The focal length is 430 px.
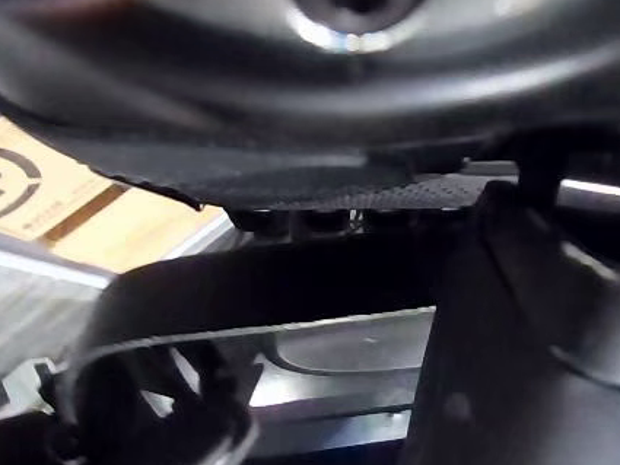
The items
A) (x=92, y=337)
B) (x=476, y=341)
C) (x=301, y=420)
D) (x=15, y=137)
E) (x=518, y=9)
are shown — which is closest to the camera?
(x=518, y=9)

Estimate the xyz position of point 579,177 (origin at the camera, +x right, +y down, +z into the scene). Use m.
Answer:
(0.033, -0.007, 0.052)

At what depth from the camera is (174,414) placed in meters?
0.142

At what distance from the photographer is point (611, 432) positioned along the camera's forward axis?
1.82 inches

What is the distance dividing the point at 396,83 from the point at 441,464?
0.206 ft

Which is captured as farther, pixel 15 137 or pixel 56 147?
pixel 15 137

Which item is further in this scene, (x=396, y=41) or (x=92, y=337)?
(x=92, y=337)

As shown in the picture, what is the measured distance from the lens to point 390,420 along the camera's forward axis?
0.234 metres

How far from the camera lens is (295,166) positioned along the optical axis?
6.2cm

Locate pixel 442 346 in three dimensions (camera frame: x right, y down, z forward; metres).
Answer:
(0.023, 0.020, 0.072)

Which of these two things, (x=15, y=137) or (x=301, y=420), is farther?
(x=15, y=137)

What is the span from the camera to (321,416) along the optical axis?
0.744 feet

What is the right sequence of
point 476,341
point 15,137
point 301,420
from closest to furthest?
point 476,341
point 301,420
point 15,137

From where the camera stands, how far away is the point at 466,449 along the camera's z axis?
6.4 cm

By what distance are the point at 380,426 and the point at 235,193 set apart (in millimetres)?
206

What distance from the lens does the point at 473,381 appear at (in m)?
0.062

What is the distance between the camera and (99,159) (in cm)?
6.5

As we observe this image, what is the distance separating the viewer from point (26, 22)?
4.8 centimetres

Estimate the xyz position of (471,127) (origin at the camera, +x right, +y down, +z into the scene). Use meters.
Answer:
(0.019, -0.012, 0.051)

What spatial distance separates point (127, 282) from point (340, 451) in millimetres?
172

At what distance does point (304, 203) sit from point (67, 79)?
0.132ft

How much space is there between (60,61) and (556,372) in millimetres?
65

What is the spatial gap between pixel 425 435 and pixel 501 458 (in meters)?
0.022
